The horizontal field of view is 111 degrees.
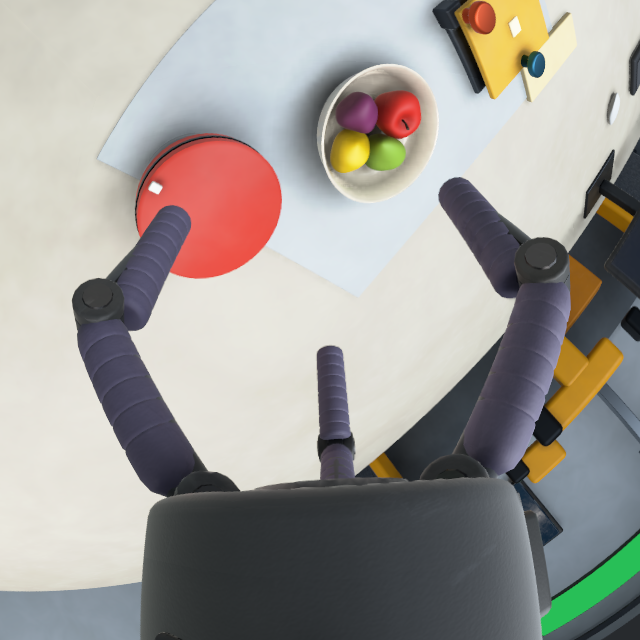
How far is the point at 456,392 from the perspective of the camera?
3092 millimetres

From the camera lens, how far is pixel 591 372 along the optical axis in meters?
1.700

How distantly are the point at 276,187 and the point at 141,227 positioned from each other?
102mm

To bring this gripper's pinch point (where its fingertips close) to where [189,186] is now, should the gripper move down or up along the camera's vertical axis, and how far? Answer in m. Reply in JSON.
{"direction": "up", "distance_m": 0.066}

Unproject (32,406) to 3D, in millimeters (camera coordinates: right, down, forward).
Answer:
(-373, 112, 304)

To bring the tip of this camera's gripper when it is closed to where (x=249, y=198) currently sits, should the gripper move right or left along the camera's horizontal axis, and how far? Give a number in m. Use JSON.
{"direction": "left", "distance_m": 0.051}

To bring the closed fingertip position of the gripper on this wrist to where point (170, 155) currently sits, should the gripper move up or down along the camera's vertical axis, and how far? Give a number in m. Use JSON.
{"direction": "up", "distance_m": 0.084}

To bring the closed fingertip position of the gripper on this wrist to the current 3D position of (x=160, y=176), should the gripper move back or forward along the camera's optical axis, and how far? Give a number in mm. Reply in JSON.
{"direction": "forward", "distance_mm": 52}

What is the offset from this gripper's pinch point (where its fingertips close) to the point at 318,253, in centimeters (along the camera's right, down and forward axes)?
(-0.2, -6.0, 27.6)

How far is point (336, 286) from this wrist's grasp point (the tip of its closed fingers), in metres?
0.341

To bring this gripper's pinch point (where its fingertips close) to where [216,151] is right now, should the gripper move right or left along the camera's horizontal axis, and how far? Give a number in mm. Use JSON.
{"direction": "left", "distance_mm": 67}

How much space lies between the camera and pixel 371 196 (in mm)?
336

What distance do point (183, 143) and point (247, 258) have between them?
106 mm

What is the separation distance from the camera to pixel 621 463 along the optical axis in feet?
6.253

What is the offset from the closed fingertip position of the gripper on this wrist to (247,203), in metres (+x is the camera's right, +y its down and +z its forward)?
(-0.053, -0.063, 0.099)

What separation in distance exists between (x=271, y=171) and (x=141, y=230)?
101mm

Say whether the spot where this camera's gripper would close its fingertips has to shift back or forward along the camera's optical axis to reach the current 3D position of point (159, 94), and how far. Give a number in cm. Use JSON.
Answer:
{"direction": "forward", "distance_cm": 6.8}

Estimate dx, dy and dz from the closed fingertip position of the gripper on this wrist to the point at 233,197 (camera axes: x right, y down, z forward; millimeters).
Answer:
(-61, -65, 90)

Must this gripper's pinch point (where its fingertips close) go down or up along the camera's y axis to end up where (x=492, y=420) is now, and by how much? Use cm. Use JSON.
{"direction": "down", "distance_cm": 4.1}

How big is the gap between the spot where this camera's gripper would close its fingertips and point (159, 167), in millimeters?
135
